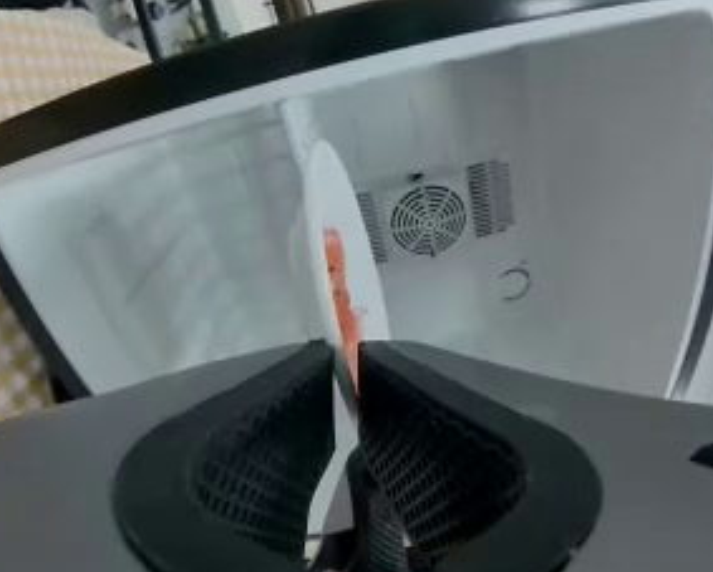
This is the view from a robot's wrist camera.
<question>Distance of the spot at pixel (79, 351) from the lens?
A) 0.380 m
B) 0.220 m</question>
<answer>B</answer>
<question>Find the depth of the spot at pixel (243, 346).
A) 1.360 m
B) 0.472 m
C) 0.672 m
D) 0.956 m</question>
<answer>B</answer>
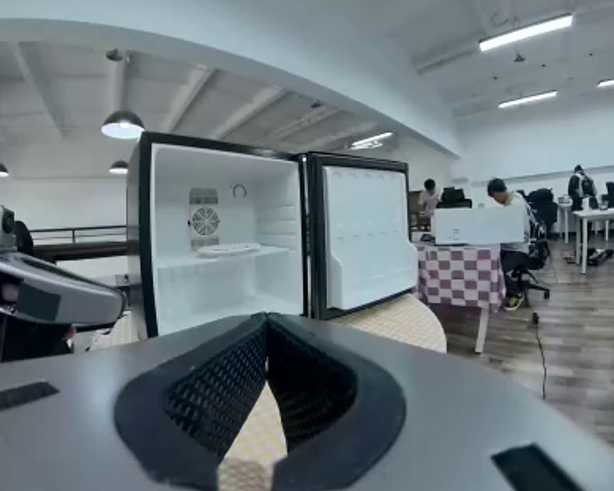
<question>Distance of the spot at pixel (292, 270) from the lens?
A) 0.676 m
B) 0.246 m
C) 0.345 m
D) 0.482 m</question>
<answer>A</answer>
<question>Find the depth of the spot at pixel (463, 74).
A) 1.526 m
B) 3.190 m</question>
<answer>B</answer>
